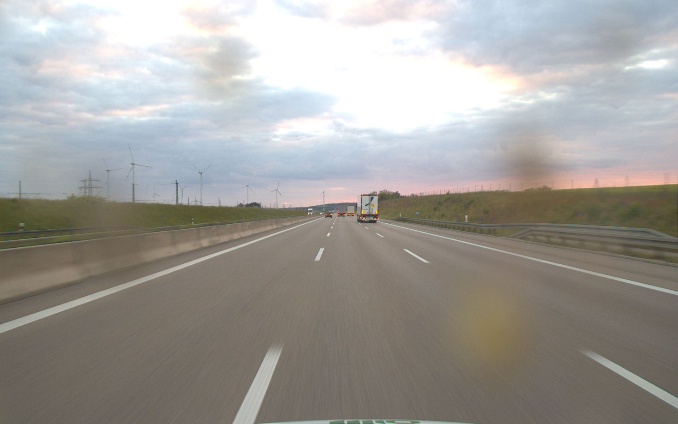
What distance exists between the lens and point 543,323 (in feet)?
26.0

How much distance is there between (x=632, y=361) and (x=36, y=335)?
6.81 m

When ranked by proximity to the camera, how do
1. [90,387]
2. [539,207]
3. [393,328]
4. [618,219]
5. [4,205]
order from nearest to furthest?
[90,387] → [393,328] → [618,219] → [539,207] → [4,205]

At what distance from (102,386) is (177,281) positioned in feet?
25.2

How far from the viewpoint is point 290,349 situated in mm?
6358

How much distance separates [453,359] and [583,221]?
29.3 meters

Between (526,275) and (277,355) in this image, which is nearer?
(277,355)

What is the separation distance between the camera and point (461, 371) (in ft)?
18.1

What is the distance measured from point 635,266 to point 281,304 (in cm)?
1174

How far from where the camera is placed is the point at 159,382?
5142mm

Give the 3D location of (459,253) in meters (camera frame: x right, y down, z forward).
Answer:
(4.28, 1.61, 21.19)

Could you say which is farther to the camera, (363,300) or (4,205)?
(4,205)

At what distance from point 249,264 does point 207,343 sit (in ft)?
32.4

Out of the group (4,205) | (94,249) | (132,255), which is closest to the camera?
(94,249)

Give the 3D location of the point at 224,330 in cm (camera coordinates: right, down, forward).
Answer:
(-155, 149, 734)

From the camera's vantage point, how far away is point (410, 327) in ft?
25.4

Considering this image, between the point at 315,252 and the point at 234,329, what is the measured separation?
14.3 metres

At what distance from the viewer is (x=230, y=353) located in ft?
20.2

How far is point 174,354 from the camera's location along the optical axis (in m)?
6.15

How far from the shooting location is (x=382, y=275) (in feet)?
45.7

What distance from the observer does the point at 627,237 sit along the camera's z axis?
67.6ft

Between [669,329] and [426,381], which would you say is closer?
[426,381]

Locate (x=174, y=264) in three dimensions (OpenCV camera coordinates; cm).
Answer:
(-490, 153, 1646)
